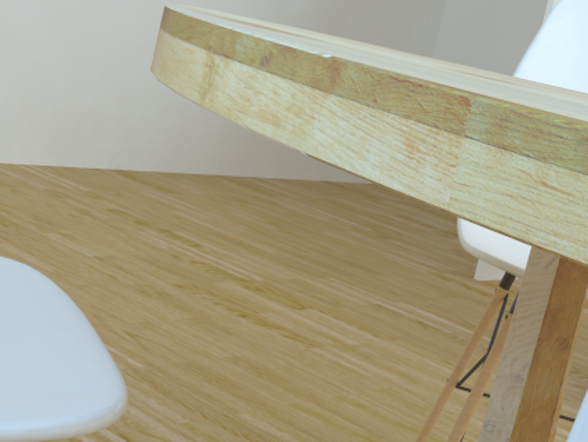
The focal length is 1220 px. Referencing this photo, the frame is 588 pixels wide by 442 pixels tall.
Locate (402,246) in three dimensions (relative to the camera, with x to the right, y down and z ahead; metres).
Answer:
(0.39, 0.09, 4.48)

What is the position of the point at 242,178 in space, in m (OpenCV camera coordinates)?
(-0.22, -0.18, 5.14)

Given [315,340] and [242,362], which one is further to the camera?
[315,340]

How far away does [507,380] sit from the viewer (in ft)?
4.02

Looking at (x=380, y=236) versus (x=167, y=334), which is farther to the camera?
(x=380, y=236)

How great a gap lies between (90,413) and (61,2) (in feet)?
11.7

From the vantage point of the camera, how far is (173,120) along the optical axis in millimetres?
4773

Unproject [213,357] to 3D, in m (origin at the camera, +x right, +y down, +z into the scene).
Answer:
(-0.17, 0.28, 2.61)

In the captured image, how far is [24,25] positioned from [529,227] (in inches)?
143

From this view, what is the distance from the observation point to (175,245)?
3579mm

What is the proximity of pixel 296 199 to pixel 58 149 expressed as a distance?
1.05 meters

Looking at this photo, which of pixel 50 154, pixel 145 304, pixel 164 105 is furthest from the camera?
pixel 164 105

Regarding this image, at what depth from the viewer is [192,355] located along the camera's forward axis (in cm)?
259

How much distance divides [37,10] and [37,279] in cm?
320

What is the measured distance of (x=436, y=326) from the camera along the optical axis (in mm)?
3389

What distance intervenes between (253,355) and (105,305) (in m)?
0.36

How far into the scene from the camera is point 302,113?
0.81 m

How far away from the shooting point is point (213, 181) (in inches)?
192

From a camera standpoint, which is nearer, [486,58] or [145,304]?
[145,304]

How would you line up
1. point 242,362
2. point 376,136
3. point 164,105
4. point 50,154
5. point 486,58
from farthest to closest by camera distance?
point 486,58, point 164,105, point 50,154, point 242,362, point 376,136

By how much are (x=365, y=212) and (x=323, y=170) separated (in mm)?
641

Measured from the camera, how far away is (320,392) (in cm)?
256

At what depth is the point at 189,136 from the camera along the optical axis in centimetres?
488
